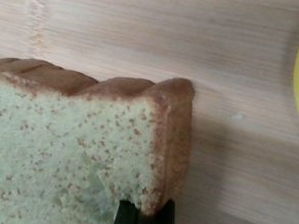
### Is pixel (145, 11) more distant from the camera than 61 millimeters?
yes

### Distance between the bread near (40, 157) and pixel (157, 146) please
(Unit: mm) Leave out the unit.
55

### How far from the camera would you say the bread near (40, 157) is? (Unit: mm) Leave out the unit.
164

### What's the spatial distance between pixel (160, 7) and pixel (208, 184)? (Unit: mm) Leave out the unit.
69

